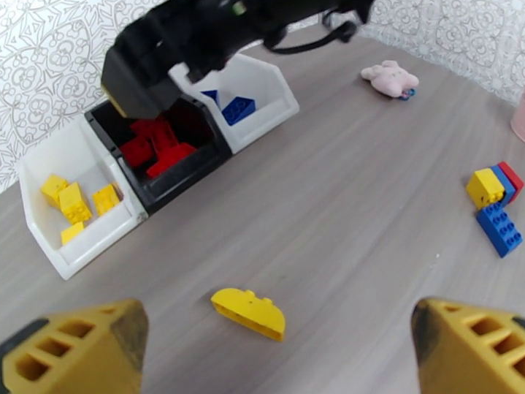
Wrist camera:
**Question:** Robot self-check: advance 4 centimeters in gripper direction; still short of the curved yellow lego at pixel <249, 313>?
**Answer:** Yes.

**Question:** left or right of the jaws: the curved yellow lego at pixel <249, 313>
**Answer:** The curved yellow lego at pixel <249, 313>? left.

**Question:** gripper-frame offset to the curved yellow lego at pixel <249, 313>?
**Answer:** Move the gripper 2.1 centimeters left, 11.3 centimeters down and 8.7 centimeters forward.

